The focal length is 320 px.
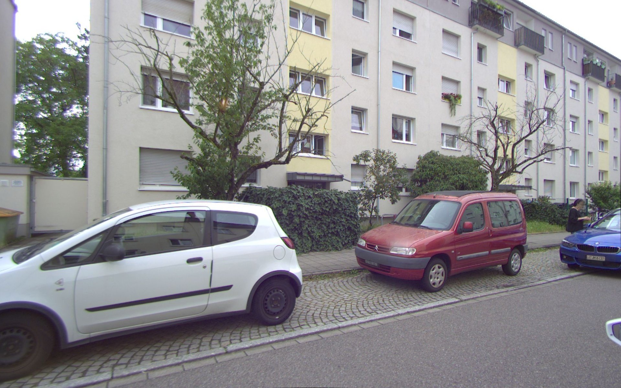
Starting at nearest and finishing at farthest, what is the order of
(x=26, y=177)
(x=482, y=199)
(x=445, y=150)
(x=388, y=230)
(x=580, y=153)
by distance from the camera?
(x=388, y=230)
(x=482, y=199)
(x=26, y=177)
(x=445, y=150)
(x=580, y=153)

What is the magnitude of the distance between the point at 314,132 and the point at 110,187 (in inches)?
336

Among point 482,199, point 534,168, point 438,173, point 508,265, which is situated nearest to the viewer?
point 482,199

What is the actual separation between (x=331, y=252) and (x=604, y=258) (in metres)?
6.05

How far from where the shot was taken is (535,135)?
24.4m

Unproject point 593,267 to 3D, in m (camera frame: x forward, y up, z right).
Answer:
(7.57, -1.63, 6.69)

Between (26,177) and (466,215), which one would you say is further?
(26,177)

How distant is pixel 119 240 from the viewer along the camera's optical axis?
317 cm

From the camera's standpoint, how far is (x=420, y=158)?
16.2 meters

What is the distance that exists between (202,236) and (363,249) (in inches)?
128

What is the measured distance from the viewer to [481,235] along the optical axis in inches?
249

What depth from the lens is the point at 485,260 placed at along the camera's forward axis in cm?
654

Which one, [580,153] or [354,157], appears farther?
[580,153]

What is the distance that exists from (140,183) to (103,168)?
3.99 feet

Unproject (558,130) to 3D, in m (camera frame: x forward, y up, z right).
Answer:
(26.31, 5.22, 20.32)

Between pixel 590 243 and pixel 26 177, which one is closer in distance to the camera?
pixel 590 243

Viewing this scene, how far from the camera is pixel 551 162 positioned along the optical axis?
2572cm

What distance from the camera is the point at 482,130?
2130 centimetres

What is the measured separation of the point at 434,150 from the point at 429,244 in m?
12.1

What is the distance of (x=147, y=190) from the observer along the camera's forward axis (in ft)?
36.8

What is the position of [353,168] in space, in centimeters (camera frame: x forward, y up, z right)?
(1604, 133, 204)

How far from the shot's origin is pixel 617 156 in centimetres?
3236

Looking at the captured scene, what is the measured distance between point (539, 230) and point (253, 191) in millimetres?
13372
